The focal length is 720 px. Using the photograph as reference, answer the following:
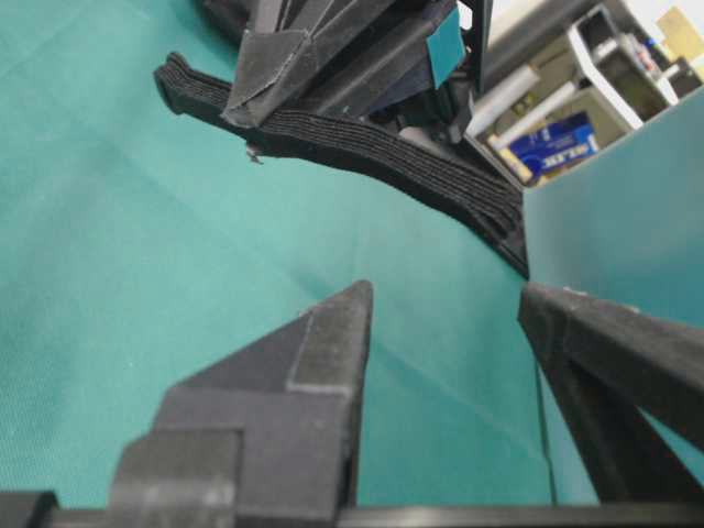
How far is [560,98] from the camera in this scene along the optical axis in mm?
2315

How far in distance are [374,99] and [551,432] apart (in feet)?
1.601

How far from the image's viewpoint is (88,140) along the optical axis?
0.441 metres

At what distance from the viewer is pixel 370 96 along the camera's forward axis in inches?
9.08

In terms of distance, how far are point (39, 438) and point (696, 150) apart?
68.2cm

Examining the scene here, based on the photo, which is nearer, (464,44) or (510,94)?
(464,44)

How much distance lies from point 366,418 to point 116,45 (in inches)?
12.63

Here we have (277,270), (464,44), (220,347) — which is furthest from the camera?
(277,270)

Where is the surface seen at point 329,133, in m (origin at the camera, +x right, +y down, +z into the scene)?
(-0.005, -0.039, 0.200)

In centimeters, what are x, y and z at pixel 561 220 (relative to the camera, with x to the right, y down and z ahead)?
(25.1, -6.2, 83.9)

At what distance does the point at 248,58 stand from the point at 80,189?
23.7 centimetres

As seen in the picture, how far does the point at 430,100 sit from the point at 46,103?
268mm

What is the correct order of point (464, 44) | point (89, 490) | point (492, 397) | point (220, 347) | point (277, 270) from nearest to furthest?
point (464, 44)
point (89, 490)
point (220, 347)
point (277, 270)
point (492, 397)

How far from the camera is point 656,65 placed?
2.443 m

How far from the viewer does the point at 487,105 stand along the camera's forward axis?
274.3 cm

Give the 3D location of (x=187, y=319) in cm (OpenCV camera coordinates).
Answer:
(-9.3, 2.7, 41.5)

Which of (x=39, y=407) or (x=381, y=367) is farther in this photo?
(x=381, y=367)

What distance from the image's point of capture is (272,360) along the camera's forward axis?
96 mm

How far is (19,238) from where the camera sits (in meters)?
0.365

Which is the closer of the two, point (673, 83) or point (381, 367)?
point (381, 367)

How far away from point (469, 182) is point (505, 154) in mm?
2489

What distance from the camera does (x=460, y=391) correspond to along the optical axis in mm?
584

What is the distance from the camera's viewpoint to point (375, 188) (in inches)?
26.81
